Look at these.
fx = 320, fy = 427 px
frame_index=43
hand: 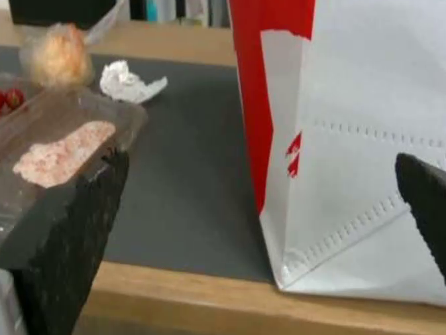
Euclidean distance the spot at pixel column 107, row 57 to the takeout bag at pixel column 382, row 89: 0.53 meters
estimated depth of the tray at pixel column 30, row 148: 0.34 meters
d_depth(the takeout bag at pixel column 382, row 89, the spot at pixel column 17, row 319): 0.11 meters
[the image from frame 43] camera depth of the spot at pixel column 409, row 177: 0.11 meters
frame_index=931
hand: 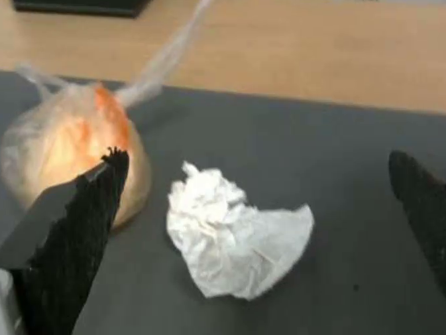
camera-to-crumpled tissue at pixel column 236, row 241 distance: 0.20 meters
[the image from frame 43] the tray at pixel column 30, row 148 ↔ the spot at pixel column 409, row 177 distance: 0.34 meters
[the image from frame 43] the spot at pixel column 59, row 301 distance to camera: 0.08 meters
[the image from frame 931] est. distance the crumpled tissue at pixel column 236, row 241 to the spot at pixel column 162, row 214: 0.07 meters
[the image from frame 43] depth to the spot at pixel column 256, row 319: 0.22 meters
